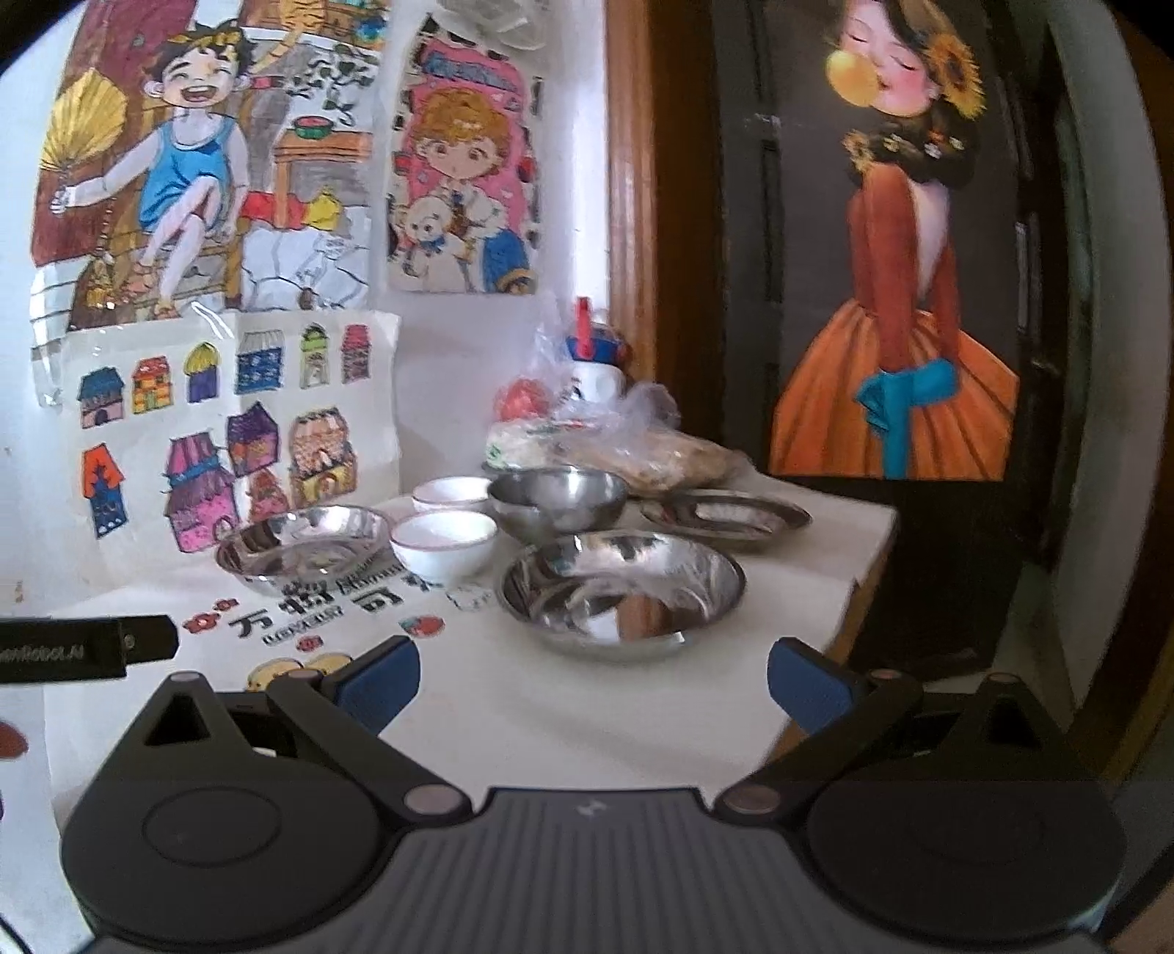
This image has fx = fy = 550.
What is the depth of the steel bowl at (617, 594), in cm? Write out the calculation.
Physical size ≈ 15.4 cm
Edge pixels: (498, 595), (742, 595)
Size in the image = 742 − 498 = 244 px
Depth = focal length × physical size / size in the image = 550 × 15.4 / 244 = 34.7 cm
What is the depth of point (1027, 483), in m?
1.004
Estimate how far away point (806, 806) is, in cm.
5.4
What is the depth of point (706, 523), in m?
0.521
